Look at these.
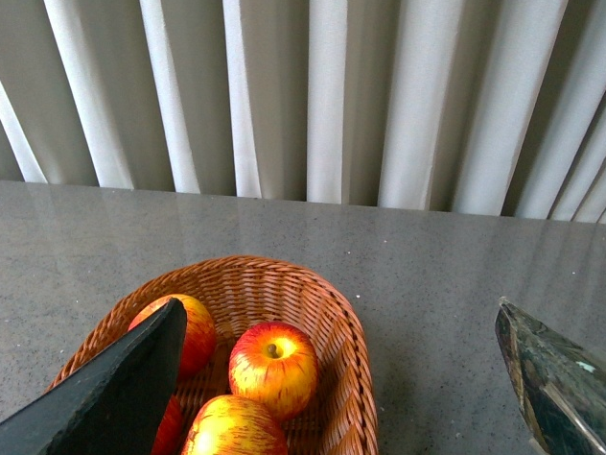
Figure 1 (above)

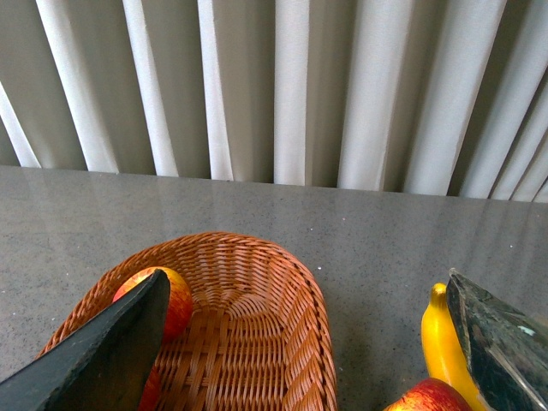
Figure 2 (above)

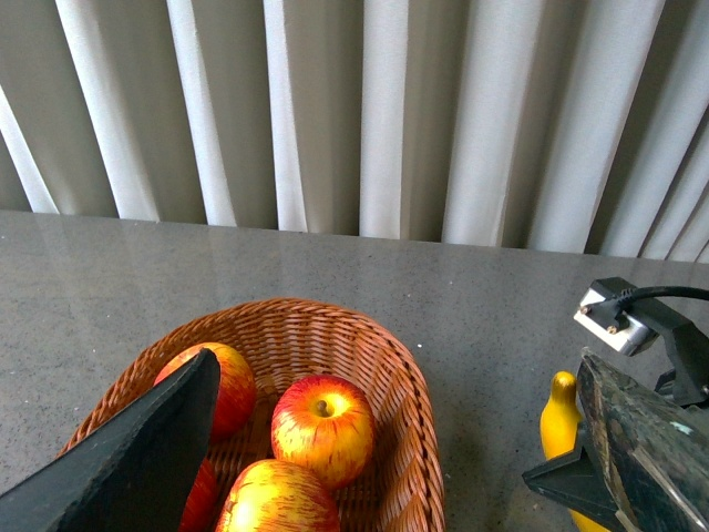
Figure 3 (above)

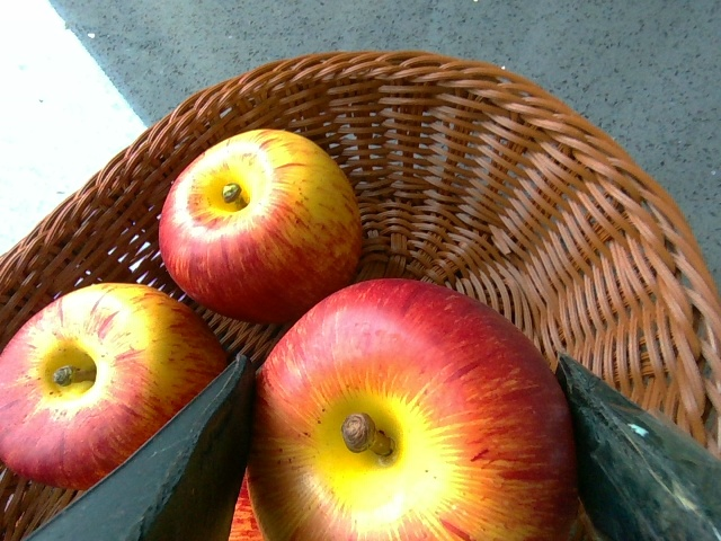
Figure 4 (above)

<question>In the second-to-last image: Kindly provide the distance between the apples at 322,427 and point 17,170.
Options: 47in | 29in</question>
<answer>29in</answer>
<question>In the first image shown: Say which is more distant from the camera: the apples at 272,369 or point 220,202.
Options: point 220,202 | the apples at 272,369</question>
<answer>point 220,202</answer>
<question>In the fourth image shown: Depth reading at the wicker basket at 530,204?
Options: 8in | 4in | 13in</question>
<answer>8in</answer>
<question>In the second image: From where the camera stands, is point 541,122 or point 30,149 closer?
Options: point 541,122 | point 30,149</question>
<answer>point 541,122</answer>
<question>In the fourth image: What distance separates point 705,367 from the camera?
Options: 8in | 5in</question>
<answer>5in</answer>
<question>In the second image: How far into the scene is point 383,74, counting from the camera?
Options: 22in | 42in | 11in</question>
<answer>22in</answer>
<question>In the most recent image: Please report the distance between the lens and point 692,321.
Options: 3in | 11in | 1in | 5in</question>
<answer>5in</answer>
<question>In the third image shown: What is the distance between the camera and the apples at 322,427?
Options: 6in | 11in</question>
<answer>11in</answer>
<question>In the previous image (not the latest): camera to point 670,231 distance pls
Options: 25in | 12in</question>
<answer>25in</answer>
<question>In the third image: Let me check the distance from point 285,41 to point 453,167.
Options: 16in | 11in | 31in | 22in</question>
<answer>11in</answer>
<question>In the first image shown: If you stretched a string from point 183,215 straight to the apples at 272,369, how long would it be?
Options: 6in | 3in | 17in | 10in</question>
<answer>17in</answer>
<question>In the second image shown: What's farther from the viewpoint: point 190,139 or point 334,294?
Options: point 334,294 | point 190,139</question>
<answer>point 190,139</answer>
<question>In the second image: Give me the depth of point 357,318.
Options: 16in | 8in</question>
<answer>16in</answer>
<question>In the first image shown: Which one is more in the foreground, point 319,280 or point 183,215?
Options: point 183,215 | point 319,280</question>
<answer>point 319,280</answer>
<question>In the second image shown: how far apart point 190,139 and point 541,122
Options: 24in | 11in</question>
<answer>24in</answer>
